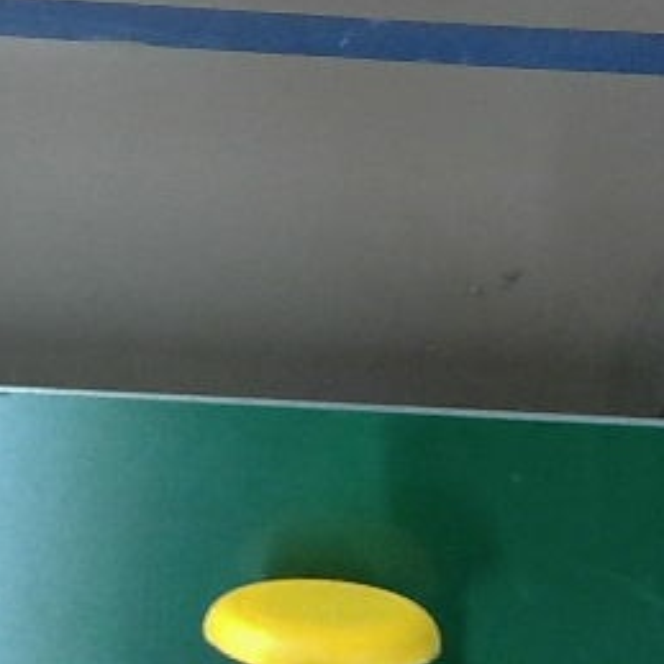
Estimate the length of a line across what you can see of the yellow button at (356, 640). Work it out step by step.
Physical size ≈ 4.0 cm
Endpoints: (211, 640), (439, 640)
Size in pixels = 439 - 211 = 228 px
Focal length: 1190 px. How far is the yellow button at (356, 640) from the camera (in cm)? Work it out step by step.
Depth = focal length * physical size / size in pixels = 1190 * 4.0 / 228 = 20.9 cm
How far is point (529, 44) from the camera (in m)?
0.293
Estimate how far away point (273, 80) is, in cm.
29.6
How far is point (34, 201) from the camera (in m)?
0.297
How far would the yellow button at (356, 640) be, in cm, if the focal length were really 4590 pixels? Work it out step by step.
Depth = focal length * physical size / size in pixels = 4590 * 4.0 / 228 = 80.5 cm
